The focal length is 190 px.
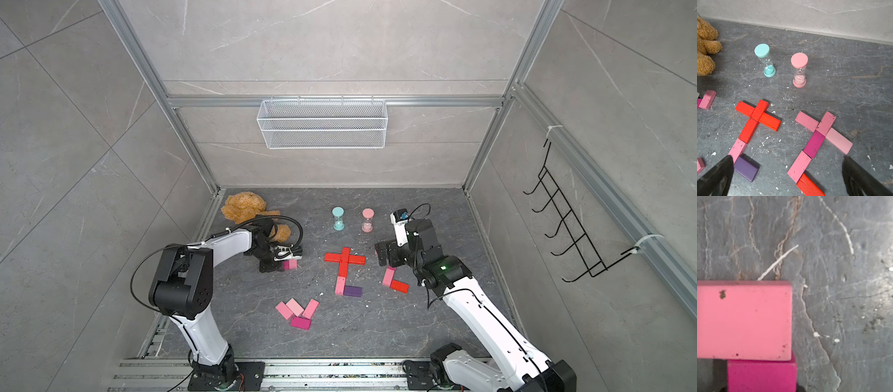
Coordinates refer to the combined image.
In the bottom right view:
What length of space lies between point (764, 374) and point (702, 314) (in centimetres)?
3.1

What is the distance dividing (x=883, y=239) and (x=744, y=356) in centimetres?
7.2

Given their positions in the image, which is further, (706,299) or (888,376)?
(888,376)

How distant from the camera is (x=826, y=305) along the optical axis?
90 millimetres

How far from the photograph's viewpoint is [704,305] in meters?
0.066

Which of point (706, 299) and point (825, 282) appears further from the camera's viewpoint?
point (825, 282)

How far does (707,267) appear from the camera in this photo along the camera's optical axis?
3.20 inches

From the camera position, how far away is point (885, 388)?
0.332 feet

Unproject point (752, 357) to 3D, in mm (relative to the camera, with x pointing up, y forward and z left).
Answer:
(-22, 70, 16)

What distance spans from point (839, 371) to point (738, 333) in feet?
0.181

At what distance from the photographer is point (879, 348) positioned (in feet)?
0.318

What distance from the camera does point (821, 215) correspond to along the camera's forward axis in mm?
82

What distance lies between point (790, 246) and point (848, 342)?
5.0 centimetres

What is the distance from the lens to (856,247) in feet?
0.284

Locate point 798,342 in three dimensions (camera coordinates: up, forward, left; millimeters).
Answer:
(-21, 92, -1)

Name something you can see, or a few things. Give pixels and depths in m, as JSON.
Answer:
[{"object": "light pink block", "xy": [717, 320], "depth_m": 0.067}]

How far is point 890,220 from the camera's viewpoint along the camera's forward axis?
0.281 feet
